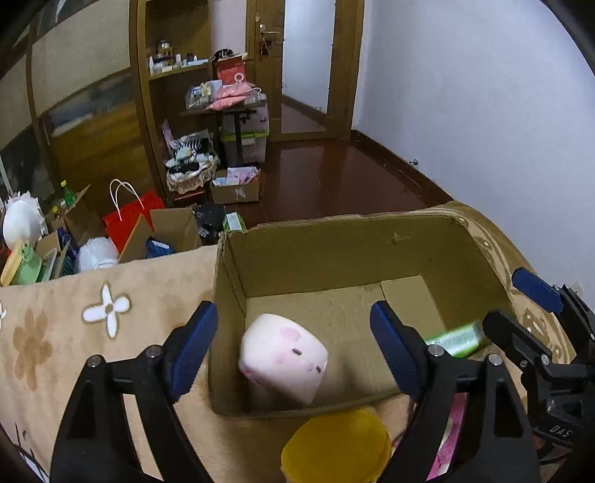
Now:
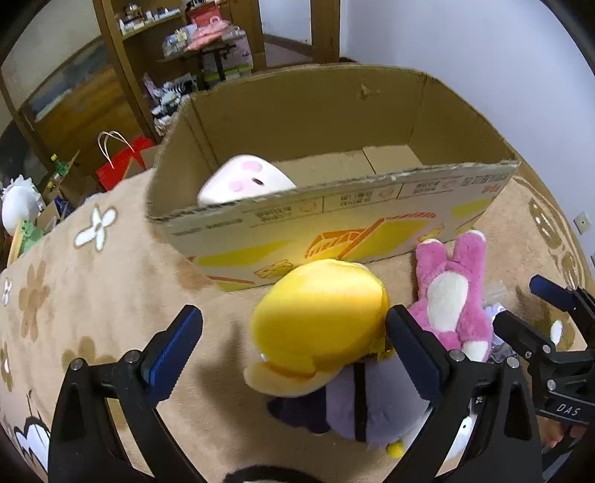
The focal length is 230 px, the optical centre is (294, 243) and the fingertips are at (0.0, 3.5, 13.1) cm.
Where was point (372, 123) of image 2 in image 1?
[395, 262]
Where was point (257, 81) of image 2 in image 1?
[296, 228]
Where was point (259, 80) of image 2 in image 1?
[298, 226]
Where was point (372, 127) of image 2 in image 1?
[394, 265]
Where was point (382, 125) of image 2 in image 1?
[403, 262]
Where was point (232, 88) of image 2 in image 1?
[269, 232]
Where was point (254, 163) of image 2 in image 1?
[292, 331]
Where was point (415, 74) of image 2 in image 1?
[444, 218]
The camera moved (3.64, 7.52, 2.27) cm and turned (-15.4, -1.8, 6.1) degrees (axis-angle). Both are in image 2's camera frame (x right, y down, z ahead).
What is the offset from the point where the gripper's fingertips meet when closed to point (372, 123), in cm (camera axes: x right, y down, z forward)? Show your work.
Same point in image 1: (395, 262)
Lens distortion: too large to triangulate
Depth ≈ 21.7 cm
Right of the camera ≈ 8.6 cm
Down from the camera ≈ -13.1 cm
Offset = (right, down, depth) − fingertips = (8.6, -13.1, 21.7) − (0.0, 3.5, 13.1) = (8.6, -16.6, 8.6) cm
Would the fingertips close on that exact spot? no
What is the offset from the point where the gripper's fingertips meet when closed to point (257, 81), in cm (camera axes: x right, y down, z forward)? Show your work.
Same point in image 1: (296, 228)
Lens distortion: too large to triangulate
Depth ≈ 16.0 cm
Right of the camera ≈ -3.2 cm
Down from the camera ≈ -13.8 cm
Offset = (right, down, depth) − fingertips = (-3.2, -13.8, 16.0) − (0.0, 3.5, 13.1) = (-3.2, -17.3, 2.9) cm
Would the fingertips close on that exact spot? no
